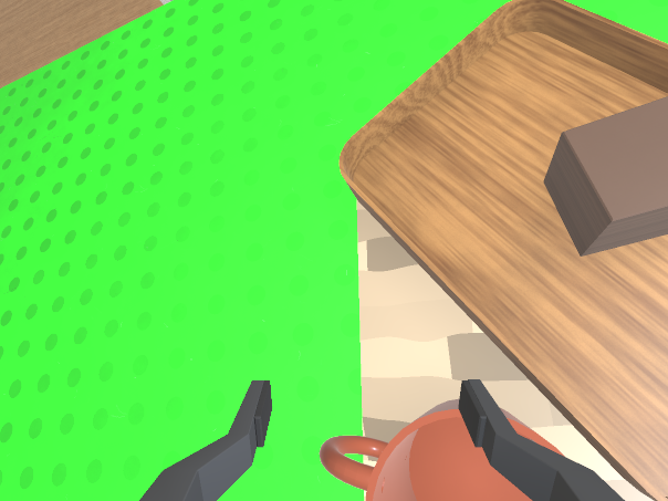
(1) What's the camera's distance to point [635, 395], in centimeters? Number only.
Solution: 20.6
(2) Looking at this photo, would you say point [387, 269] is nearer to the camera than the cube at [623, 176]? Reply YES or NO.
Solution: NO.
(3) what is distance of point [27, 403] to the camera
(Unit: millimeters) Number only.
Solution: 366
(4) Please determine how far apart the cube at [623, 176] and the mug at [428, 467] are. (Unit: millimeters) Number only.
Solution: 203
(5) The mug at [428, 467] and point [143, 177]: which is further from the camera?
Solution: point [143, 177]
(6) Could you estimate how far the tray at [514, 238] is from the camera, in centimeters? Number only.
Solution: 25.6
